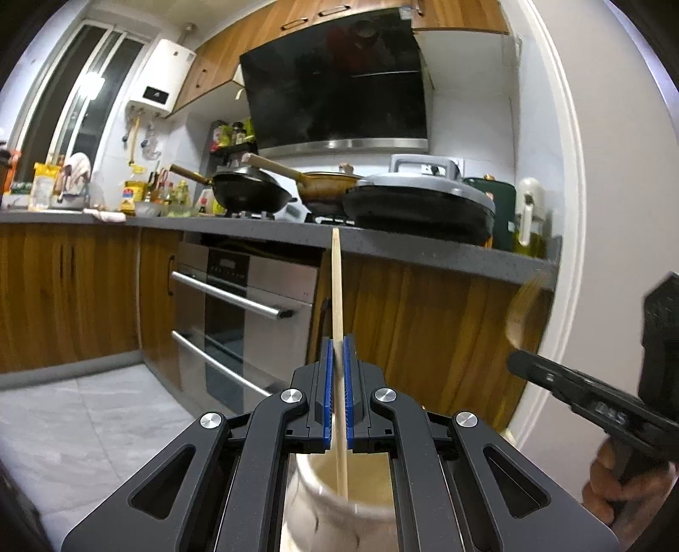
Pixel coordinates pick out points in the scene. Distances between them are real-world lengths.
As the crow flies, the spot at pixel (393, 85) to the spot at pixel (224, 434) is 109.4 centimeters.
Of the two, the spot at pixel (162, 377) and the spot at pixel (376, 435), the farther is the spot at pixel (162, 377).
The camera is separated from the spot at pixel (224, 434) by 6.2 centimeters.
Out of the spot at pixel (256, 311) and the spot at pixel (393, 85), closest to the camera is the spot at pixel (256, 311).
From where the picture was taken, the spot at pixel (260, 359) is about 62.3 centimeters away.
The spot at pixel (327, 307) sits 51.7 centimeters from the camera.
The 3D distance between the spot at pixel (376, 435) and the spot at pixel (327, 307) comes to 45.2 centimeters.
